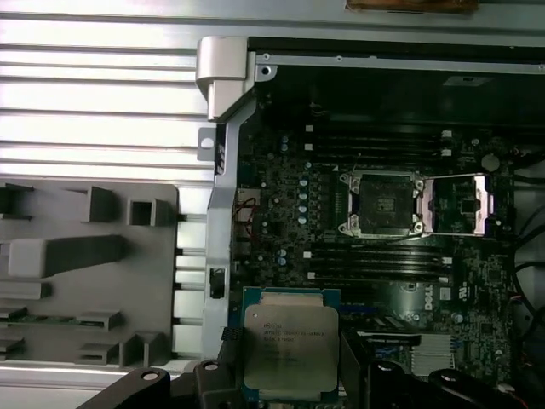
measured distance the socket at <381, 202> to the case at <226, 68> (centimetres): 22.6
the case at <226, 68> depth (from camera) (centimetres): 22.9
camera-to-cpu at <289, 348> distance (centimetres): 15.1
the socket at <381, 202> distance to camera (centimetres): 37.1
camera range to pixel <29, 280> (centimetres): 38.3
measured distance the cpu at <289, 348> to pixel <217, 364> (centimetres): 4.9
